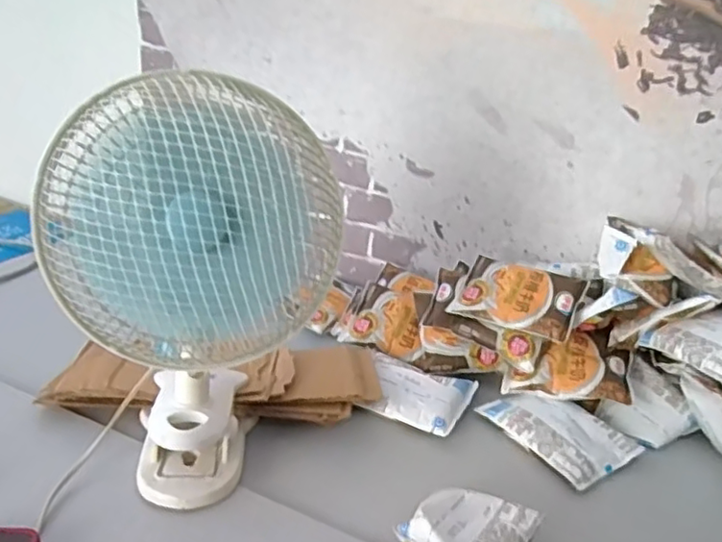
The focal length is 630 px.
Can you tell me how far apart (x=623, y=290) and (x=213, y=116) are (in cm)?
45.6

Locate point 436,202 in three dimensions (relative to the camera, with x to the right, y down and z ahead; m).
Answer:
(0.096, -0.088, 0.810)

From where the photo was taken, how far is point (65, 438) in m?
0.61

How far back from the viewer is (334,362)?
0.66 m

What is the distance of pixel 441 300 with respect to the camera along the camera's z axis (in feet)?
2.42

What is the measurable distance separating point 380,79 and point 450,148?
12.5 centimetres

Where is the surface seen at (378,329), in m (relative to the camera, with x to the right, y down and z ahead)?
(0.021, 0.068, 0.737)

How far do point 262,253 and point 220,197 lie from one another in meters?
0.05

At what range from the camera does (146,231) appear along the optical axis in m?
0.41

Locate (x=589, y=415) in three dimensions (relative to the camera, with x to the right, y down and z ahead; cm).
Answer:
(23.0, 14.5, 63.6)

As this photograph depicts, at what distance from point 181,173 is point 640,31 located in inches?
19.99

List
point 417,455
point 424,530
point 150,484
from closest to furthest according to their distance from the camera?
point 424,530
point 150,484
point 417,455

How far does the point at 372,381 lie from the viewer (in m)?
0.66

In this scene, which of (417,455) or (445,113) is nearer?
(417,455)

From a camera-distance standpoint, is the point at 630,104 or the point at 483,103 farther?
the point at 483,103

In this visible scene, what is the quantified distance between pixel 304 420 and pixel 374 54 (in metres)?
0.46

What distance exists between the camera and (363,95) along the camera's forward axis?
0.81m

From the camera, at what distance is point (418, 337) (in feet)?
2.42

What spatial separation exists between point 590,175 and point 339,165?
31.4 cm

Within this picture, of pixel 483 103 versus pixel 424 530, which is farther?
pixel 483 103

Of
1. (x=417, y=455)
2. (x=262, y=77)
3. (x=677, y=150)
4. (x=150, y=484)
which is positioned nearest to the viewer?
(x=150, y=484)

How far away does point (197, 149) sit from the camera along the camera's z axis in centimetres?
42.0

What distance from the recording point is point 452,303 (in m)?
0.70
